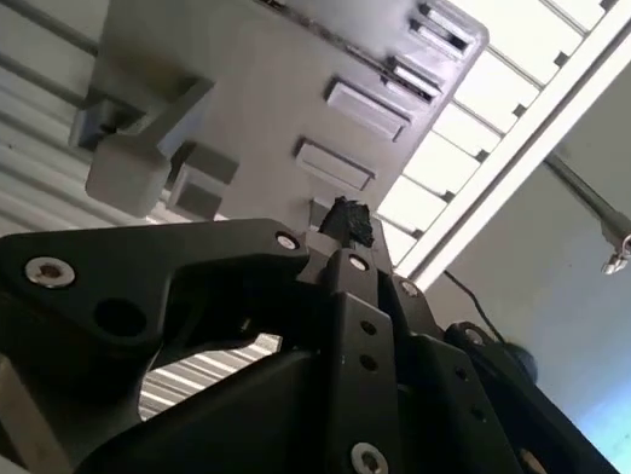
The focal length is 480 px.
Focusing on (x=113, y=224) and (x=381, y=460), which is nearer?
(x=381, y=460)

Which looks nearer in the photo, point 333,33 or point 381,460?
point 381,460

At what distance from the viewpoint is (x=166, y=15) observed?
0.303 m

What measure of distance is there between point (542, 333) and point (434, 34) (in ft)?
4.623

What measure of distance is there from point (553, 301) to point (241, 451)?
1.527 m

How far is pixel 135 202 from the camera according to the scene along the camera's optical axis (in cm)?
21.4

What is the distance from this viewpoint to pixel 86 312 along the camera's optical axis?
68mm

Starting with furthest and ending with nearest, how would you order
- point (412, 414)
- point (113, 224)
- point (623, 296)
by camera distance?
point (623, 296)
point (113, 224)
point (412, 414)

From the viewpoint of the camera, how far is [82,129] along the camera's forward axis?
306 millimetres

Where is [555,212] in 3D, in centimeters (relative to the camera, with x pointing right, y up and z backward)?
(64.1, 6.7, -124.4)

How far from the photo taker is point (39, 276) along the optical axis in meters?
0.070

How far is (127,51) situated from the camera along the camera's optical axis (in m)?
0.316

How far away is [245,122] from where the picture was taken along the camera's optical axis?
1.097 feet

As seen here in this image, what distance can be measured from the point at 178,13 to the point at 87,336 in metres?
0.287

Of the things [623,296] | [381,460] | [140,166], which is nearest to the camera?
[381,460]

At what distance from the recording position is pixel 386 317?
3.86 inches

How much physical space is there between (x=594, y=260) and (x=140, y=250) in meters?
1.485

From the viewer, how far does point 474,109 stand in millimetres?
330

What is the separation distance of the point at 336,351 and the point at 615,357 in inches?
70.19

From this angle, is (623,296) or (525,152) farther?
(623,296)

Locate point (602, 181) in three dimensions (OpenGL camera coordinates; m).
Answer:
(0.743, 0.143, -1.198)

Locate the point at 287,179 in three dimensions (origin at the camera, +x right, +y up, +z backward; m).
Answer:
(-0.021, 0.042, -0.356)

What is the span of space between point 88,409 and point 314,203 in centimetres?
29.8
